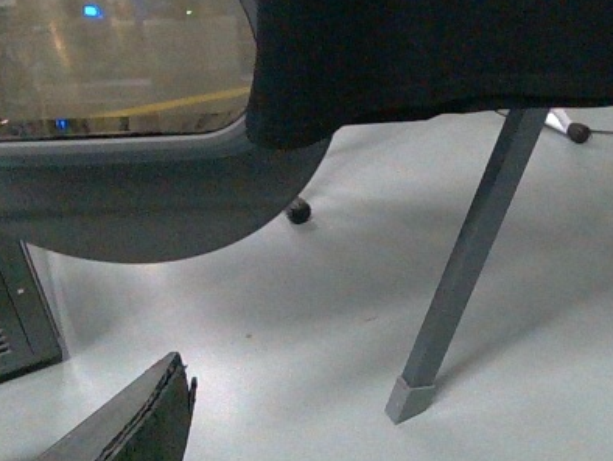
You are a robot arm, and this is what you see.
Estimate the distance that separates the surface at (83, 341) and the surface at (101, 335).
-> 1.1 inches
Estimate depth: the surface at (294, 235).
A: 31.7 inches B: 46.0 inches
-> B
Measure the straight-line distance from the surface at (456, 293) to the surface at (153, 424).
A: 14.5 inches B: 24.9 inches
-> B
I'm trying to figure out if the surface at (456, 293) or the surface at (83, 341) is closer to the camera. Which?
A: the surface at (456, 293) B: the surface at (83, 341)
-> A
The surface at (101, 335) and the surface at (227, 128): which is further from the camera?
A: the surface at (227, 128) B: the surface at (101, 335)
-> B
